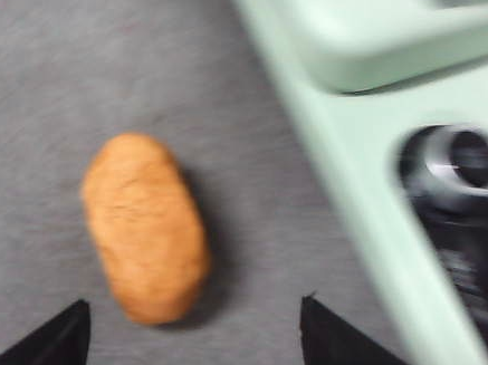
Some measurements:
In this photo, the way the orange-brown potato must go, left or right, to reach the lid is right.
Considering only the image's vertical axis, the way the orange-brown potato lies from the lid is down.
